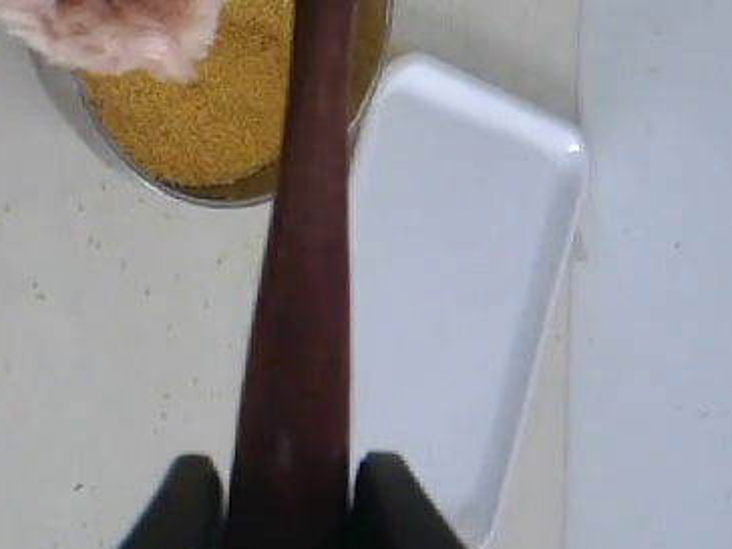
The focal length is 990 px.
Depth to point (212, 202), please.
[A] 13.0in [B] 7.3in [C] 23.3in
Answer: A
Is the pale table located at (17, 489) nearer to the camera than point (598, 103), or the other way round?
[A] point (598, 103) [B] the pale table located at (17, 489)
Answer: B
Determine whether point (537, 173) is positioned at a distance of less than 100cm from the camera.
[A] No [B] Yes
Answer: B
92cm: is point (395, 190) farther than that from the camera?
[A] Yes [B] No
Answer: B
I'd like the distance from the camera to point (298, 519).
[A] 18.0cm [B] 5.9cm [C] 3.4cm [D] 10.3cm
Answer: D
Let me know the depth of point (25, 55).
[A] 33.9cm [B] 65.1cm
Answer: A
